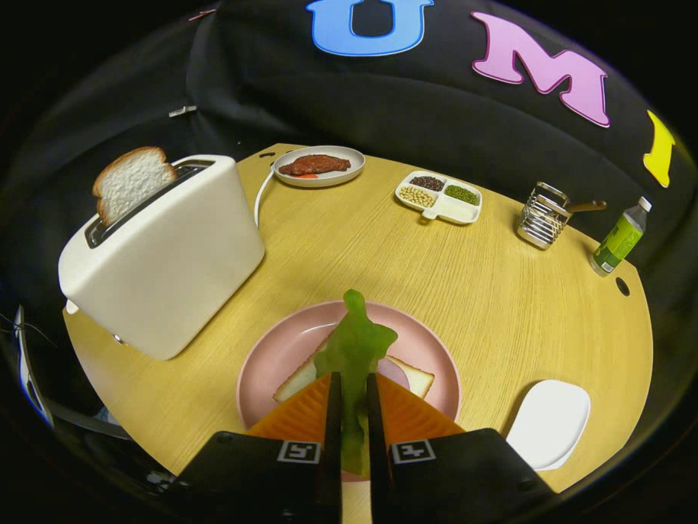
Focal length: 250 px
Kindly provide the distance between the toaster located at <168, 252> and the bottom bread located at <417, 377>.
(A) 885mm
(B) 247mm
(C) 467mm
(B) 247mm
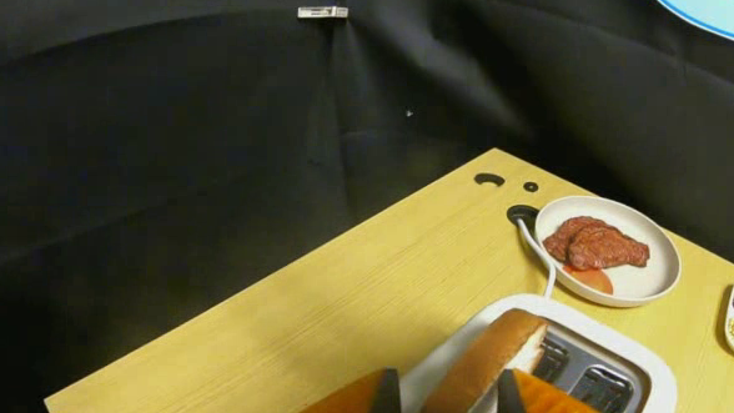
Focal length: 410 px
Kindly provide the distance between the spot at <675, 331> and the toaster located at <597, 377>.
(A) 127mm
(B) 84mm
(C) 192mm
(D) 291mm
(D) 291mm
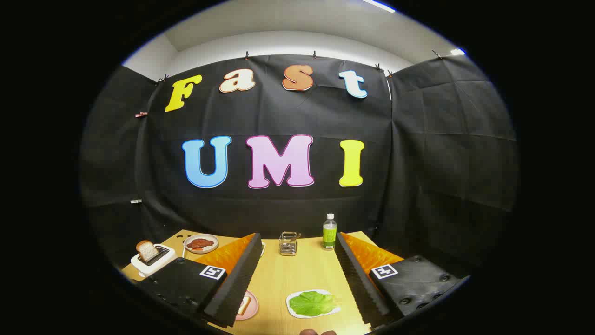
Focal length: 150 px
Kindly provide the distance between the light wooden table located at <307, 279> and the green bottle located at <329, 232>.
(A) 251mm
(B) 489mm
(A) 251mm
